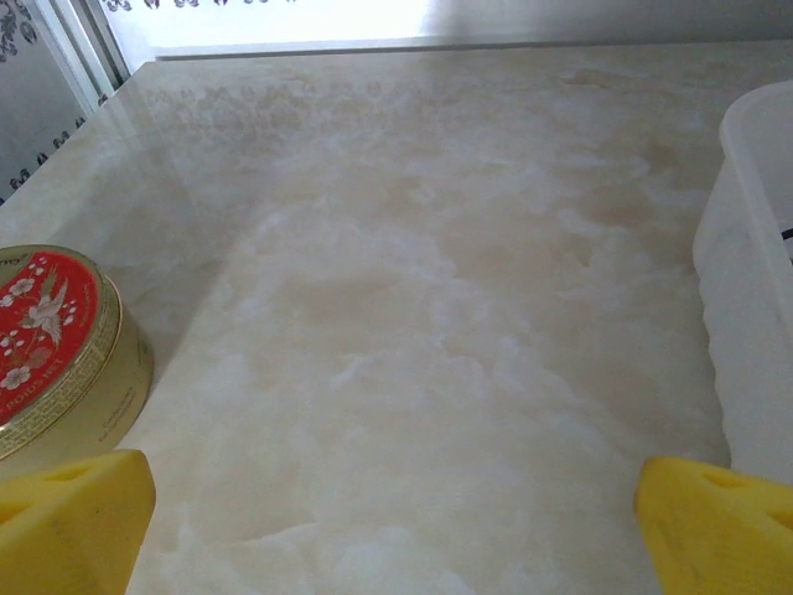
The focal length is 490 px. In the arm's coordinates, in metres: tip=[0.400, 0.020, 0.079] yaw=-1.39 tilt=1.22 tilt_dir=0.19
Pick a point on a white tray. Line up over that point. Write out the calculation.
White tray: at (741, 254)
Where the gripper would land: (400, 576)
Offset right in the picture ≈ 0.111 m
Offset up in the picture ≈ 0.077 m
Picture right, in the arm's axes = (cos(yaw), sin(yaw)) = (cos(-1.39), sin(-1.39)) = (0.180, -0.984)
Picture up, in the arm's axes = (-sin(yaw), cos(yaw)) = (0.984, 0.180)
Move = offset right × picture right + offset up × picture up = 0.111 × (0.180, -0.984) + 0.077 × (0.984, 0.180) = (0.096, -0.095) m
Goal = tip + move = (0.400, 0.020) + (0.096, -0.095) = (0.496, -0.075) m
Length of the move = √(0.096² + (-0.095)²) = 0.135 m
Lined up to begin with (within 0.02 m)? 0.135 ≥ 0.02, so no
